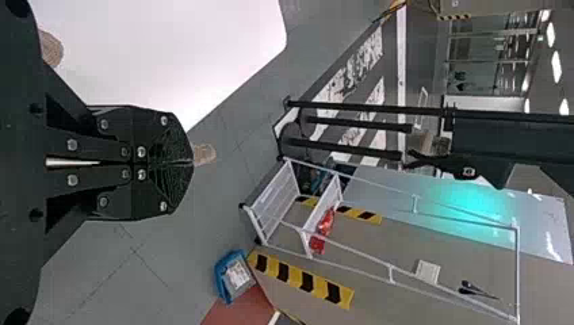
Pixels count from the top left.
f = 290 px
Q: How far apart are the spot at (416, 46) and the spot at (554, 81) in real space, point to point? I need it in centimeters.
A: 464
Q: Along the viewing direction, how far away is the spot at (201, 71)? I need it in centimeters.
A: 56
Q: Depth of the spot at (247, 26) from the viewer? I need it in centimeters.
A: 64
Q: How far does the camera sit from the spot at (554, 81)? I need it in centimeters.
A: 750
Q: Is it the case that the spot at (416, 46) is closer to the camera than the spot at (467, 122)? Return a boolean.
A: false
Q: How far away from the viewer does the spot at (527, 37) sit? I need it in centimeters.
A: 815
